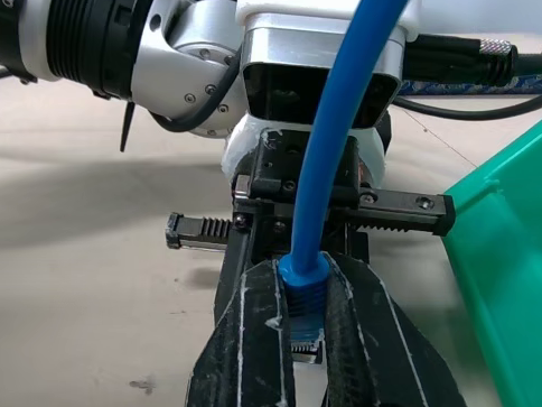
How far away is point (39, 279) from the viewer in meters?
0.192

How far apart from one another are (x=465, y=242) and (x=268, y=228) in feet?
0.257

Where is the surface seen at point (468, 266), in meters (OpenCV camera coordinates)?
(0.073, 0.023, 0.163)

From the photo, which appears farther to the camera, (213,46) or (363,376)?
(213,46)

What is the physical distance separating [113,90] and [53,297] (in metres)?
0.102

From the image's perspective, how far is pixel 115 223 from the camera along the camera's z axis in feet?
0.735

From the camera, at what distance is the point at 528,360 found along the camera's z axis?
0.422 feet

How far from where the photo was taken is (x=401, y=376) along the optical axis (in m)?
0.060

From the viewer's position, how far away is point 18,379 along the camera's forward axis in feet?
0.492

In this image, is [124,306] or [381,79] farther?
[124,306]

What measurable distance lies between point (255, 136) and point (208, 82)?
59 millimetres

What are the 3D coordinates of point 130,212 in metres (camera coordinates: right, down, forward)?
(-0.074, 0.005, 0.232)

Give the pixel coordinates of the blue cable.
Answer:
(349,100)

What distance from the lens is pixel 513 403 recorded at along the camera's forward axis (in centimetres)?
12.7

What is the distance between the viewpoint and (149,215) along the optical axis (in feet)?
0.757

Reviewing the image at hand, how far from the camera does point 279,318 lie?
0.070 m

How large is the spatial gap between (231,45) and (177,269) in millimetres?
104
